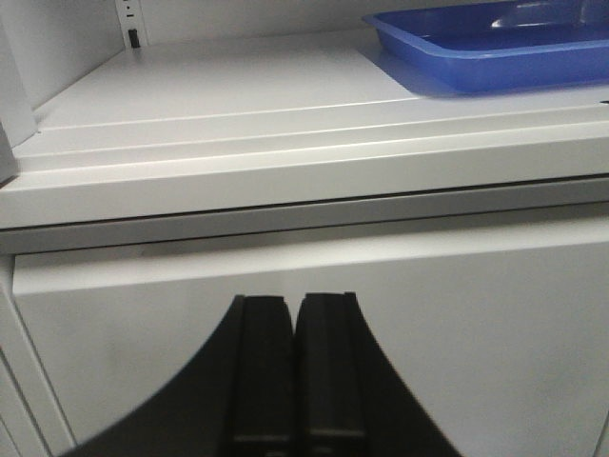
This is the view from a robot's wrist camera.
pixel [436, 73] distance to camera = 340 millimeters
more distant of pixel [67, 150] / pixel [82, 411] = pixel [82, 411]
pixel [175, 331] depth value = 321 millimeters
estimated 3D distance, pixel [361, 105] to pixel [82, 411] = 308 millimeters
pixel [245, 104] depth estimate = 370 millimeters
distance from camera to pixel [361, 105] = 339 millimeters
pixel [122, 237] observed depth = 289 millimeters
